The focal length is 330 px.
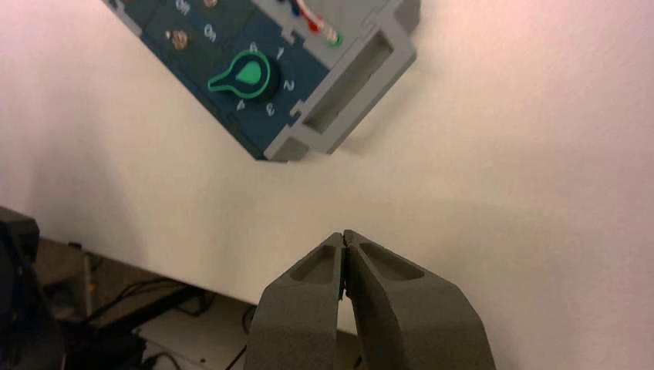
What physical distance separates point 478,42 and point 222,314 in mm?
658

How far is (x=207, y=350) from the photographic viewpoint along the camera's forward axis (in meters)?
0.584

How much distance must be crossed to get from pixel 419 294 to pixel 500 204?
28.8 centimetres

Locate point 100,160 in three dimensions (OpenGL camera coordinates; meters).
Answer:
(-0.346, 0.035, -0.500)

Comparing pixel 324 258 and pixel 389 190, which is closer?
pixel 324 258

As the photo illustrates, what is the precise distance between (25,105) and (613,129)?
2.676 feet

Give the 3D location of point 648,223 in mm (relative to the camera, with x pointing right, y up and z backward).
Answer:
(286, -36, -288)

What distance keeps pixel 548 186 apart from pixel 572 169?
0.025m

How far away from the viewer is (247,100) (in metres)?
0.310

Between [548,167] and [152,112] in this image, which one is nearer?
[548,167]

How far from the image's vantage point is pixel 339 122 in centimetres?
28.8

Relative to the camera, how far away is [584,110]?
30.0 cm

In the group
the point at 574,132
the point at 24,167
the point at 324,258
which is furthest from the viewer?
the point at 24,167

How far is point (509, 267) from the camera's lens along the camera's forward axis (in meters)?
0.326

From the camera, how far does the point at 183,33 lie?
13.30 inches

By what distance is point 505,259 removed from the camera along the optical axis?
326mm

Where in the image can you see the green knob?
(247, 75)

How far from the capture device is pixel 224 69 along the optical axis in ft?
1.069
